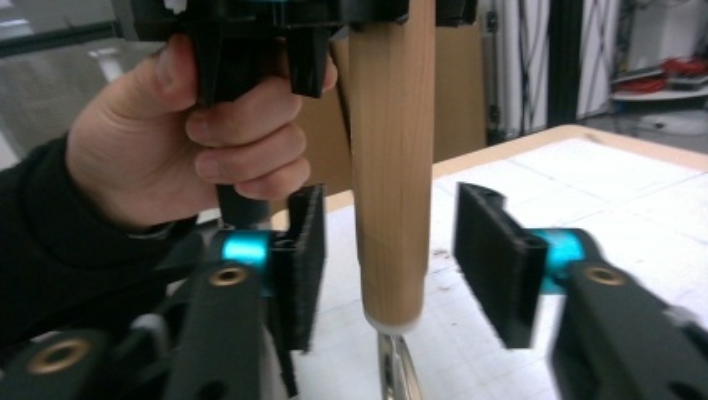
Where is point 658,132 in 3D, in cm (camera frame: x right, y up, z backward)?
(177.2, 39.6, -208.2)

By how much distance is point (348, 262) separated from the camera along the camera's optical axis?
1.347 ft

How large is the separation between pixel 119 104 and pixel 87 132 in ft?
0.09

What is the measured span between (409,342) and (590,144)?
0.47 meters

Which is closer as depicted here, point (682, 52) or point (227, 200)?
point (227, 200)

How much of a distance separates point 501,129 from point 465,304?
6.274 feet

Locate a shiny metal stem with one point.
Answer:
(396, 367)

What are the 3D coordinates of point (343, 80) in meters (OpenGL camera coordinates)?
(-0.047, 0.589, -1.774)

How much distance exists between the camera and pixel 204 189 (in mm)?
216

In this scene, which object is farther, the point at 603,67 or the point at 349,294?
the point at 603,67

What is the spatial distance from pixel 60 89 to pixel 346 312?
210.5 centimetres

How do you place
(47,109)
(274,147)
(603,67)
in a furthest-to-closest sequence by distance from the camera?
(603,67), (47,109), (274,147)

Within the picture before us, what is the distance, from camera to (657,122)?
87.11 inches

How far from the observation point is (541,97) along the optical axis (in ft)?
4.44

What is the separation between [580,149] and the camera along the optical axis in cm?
55.2

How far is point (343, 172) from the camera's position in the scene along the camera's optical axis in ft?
6.42

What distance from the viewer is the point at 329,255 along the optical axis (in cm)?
43.0

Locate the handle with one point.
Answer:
[393,100]

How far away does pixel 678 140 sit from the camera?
1937 millimetres
